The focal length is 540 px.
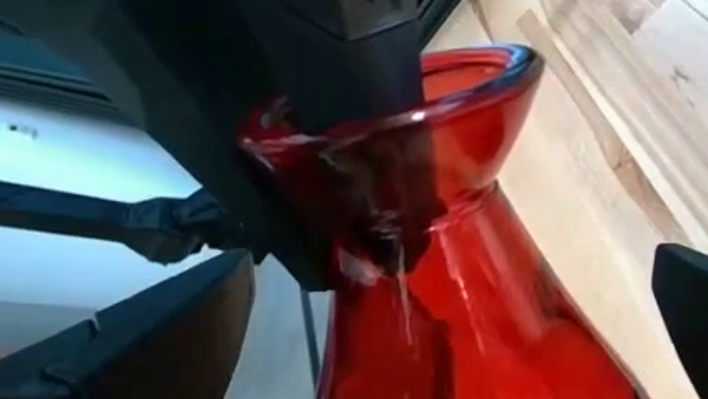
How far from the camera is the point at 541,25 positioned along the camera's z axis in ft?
1.35

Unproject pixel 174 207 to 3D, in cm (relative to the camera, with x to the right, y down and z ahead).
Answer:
(-21.8, 0.9, 69.2)

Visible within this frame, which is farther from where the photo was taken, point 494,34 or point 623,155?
point 494,34

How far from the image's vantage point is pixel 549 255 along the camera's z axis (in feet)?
1.20

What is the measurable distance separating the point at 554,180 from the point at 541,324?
31.4cm

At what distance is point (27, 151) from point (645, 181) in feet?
10.20

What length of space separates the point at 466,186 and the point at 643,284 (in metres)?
0.28

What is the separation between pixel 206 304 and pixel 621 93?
0.33 meters

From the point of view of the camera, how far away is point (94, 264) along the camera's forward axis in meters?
3.33

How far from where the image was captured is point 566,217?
358 millimetres

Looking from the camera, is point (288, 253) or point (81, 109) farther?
point (81, 109)

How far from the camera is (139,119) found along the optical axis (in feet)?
0.27

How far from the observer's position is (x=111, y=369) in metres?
0.07

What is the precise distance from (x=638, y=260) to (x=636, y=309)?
0.03 m

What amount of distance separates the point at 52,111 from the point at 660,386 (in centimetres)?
324.5

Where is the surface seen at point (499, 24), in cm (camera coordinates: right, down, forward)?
(12.7, -15.2, 45.6)

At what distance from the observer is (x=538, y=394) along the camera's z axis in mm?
80

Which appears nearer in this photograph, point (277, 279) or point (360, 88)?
point (360, 88)

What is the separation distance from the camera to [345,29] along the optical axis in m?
0.07

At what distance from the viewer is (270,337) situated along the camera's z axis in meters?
2.74

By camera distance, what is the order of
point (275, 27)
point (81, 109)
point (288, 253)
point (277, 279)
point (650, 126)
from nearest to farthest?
1. point (275, 27)
2. point (288, 253)
3. point (650, 126)
4. point (277, 279)
5. point (81, 109)

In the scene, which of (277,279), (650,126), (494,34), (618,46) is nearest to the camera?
(650,126)

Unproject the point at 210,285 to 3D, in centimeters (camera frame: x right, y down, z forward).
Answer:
(-2.3, 1.4, 8.9)
